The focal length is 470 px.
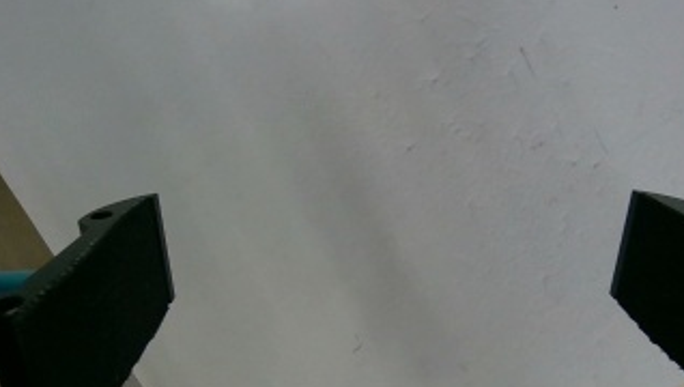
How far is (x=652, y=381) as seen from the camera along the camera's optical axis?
0.227 meters

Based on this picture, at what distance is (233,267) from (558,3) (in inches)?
7.69

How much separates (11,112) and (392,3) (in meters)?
0.181

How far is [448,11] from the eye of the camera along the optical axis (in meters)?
0.218

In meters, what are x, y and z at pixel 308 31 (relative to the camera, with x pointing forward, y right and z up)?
(0.216, -0.015, 0.074)

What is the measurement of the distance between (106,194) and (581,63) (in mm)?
230

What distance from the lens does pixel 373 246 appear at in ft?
0.723

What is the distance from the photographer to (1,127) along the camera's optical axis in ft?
0.700

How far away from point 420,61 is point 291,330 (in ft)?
0.458

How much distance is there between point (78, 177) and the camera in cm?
21.5

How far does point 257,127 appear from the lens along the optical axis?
0.217 m

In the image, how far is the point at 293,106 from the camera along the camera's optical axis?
217mm

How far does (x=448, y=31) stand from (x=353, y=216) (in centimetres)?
9.6

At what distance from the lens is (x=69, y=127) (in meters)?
0.214

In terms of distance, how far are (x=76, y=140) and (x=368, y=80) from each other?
137mm

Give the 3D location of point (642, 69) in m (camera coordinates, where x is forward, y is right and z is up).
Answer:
(0.221, 0.142, 0.058)

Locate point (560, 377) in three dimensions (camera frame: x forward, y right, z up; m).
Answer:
(0.225, 0.107, -0.091)

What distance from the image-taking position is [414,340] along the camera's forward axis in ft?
0.730
